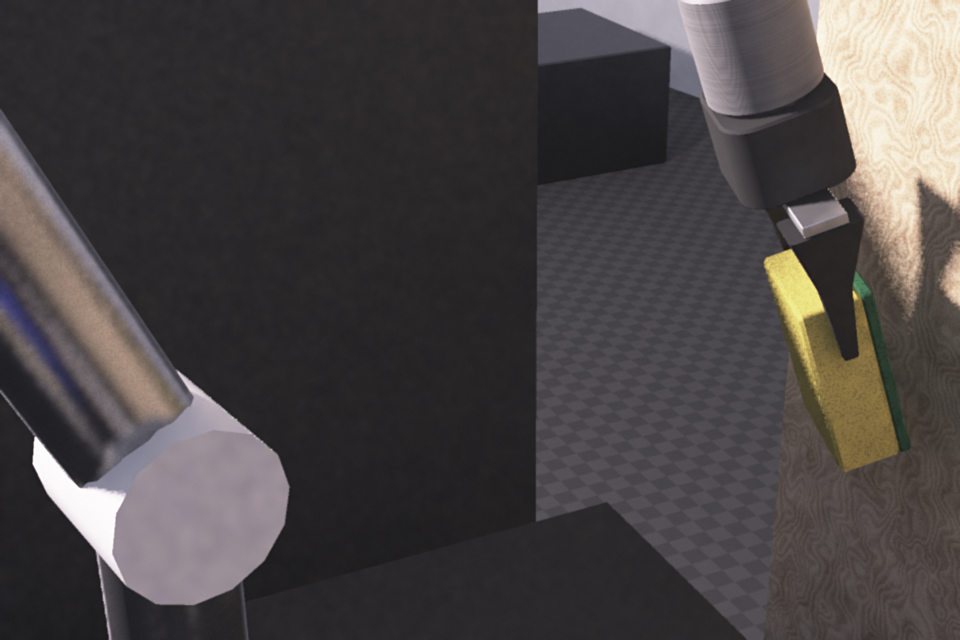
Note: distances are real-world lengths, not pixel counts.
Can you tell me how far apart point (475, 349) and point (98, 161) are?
272 millimetres

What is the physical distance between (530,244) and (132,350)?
45.0 cm

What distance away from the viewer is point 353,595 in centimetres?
78.4

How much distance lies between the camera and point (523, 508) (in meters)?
0.991

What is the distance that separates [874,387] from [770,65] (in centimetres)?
18.5

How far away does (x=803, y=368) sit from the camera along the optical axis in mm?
759

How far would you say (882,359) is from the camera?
725mm

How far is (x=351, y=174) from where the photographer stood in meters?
0.837

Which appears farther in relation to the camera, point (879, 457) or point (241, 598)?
point (879, 457)

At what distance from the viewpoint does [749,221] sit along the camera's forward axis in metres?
3.198

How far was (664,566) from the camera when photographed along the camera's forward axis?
0.804m

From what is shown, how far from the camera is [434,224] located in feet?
2.867

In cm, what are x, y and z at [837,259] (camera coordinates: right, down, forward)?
(16.6, -2.8, 67.0)

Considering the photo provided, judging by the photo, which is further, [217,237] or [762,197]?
[217,237]

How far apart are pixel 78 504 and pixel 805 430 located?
0.516 meters

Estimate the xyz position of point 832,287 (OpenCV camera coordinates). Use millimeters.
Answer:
(167, -15, 685)

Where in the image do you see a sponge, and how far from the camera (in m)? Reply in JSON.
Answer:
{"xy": [833, 382], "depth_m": 0.729}

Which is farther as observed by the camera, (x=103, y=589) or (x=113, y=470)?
(x=103, y=589)
